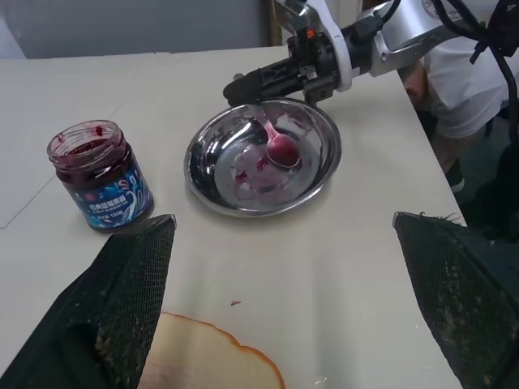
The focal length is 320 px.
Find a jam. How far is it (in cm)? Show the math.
Pixel: (91, 154)
Opposite edges: (68, 191), (136, 159)
Apparent size = sqrt((136 - 68)^2 + (191 - 159)^2) = 75 px
Actual size: about 5.4 cm
Distance from the camera = focal length * actual size / apparent size = 320 * 5.4 / 75 = 23.0 cm
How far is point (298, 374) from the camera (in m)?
0.175
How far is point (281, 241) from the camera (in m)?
0.246
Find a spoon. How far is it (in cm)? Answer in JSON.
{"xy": [281, 147], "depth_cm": 31.1}
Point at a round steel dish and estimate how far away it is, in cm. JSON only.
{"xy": [224, 174], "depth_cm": 30.7}
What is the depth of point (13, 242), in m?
0.271
